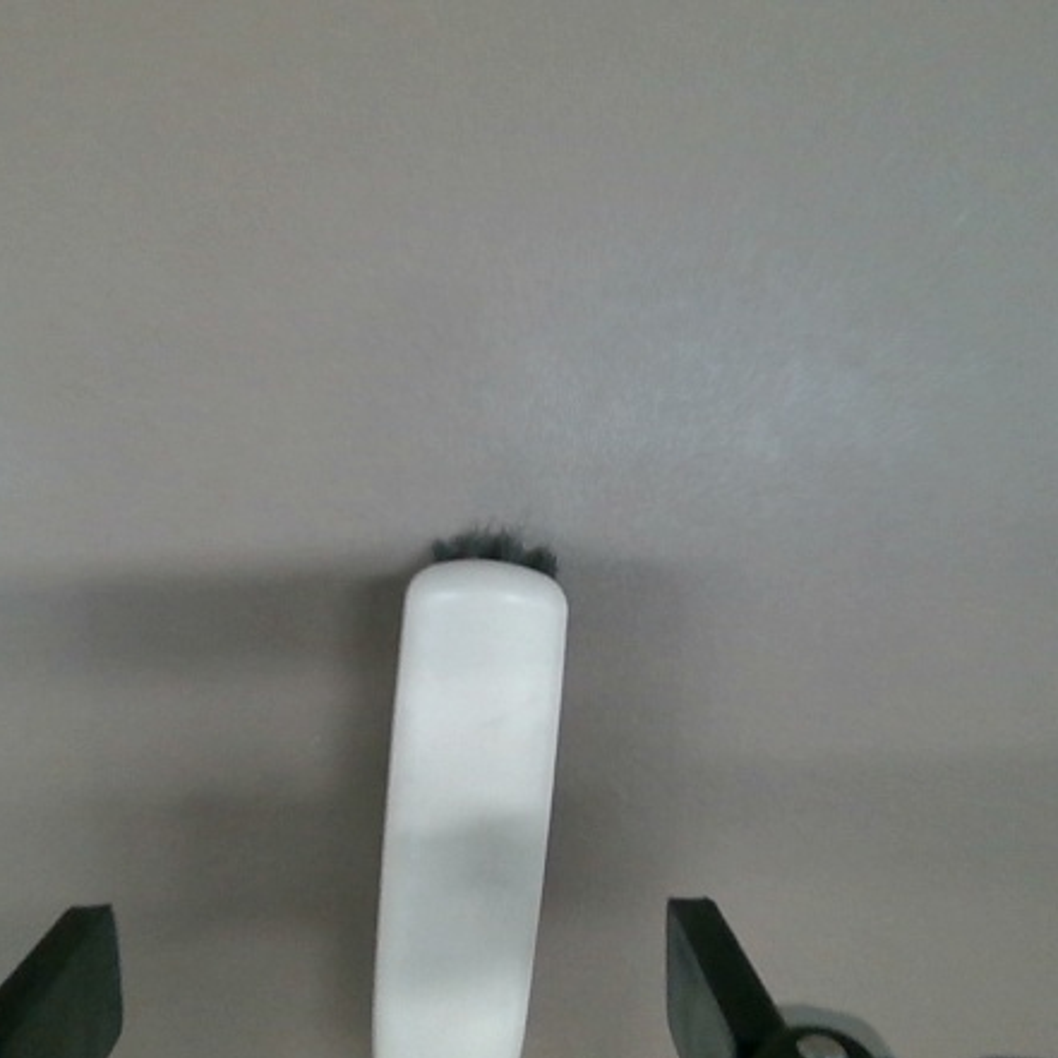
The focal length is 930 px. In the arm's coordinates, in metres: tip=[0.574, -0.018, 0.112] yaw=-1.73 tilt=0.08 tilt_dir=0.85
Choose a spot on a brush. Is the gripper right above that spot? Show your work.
Brush: pixel (483, 629)
Going straight down, the gripper lands at: (420, 817)
Gap right in the picture ≈ 0.015 m
Gap up in the picture ≈ 0.044 m
Picture right, in the arm's axes = (cos(yaw), sin(yaw)) = (cos(-1.73), sin(-1.73)) = (-0.159, -0.987)
Picture up, in the arm's axes = (-sin(yaw), cos(yaw)) = (0.987, -0.159)
Move = gap right × picture right + gap up × picture up = 0.015 × (-0.159, -0.987) + 0.044 × (0.987, -0.159) = (0.041, -0.022) m
Goal = tip + move = (0.574, -0.018) + (0.041, -0.022) = (0.615, -0.040) m
Distance to move = √(0.041² + (-0.022)²) = 0.047 m
Lined up (within 0.02 m)? 0.047 ≥ 0.02, so no
